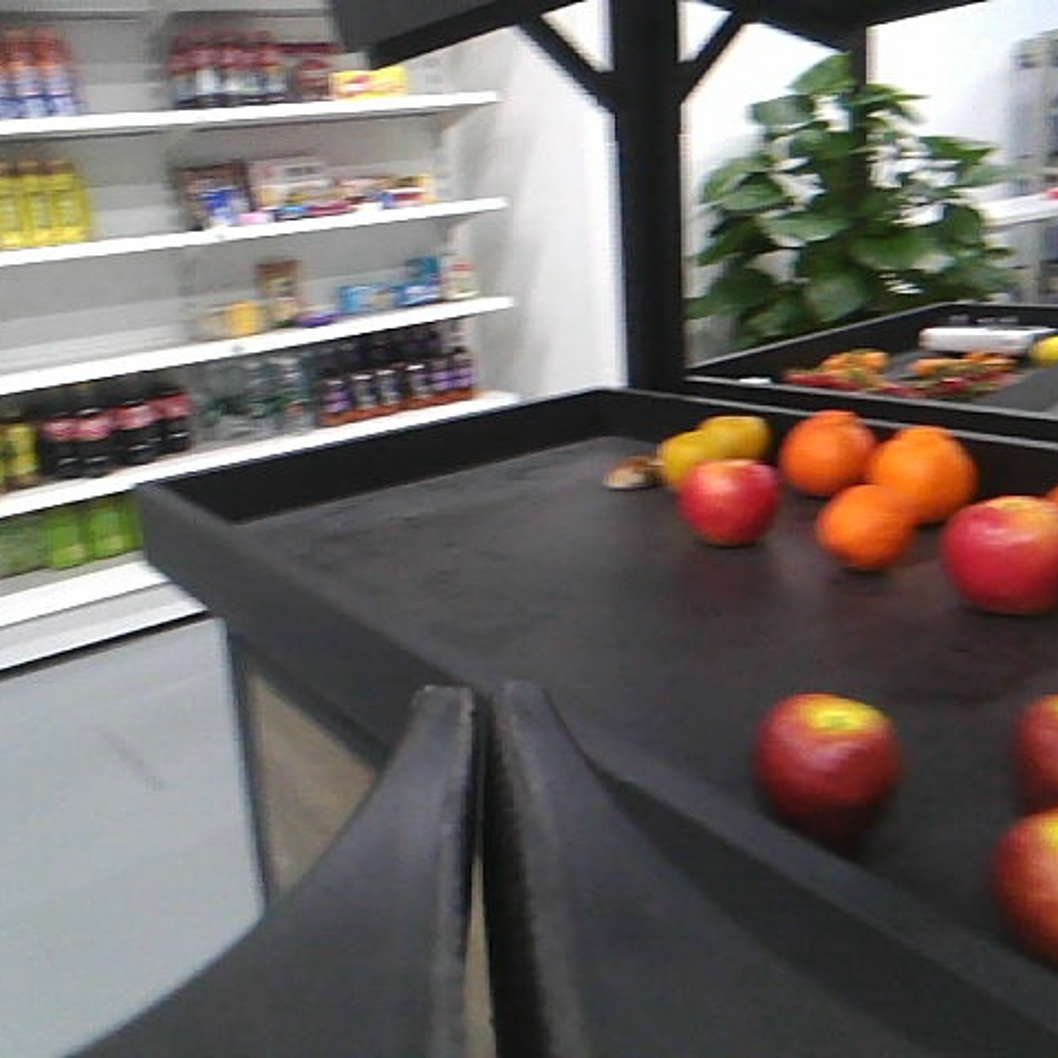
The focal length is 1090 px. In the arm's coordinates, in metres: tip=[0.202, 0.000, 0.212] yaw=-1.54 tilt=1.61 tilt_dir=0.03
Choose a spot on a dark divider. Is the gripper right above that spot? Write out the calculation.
Dark divider: pixel (349, 968)
Where the gripper would land: below the image
Gap right in the image ≈ -0.007 m
Gap up in the image ≈ -0.051 m, after correcting for the viewing angle (in raw pixels, the point is above the landing spot)
Image right, in the arm's axes = (cos(yaw), sin(yaw)) = (cos(-1.54), sin(-1.54)) = (0.031, -1.000)
Image up, in the arm's axes = (-sin(yaw), cos(yaw)) = (1.000, 0.031)
Move = gap right · image right + gap up · image up = -0.007 · (0.031, -1.000) + (-0.051) · (1.000, 0.031) = (-0.051, 0.005) m
New position = tip + move = (0.202, 0.000) + (-0.051, 0.005) = (0.151, 0.005) m
Length of the move = √((-0.051)² + 0.005²) = 0.051 m
Lined up (within 0.02 m)? 0.051 ≥ 0.02, so no
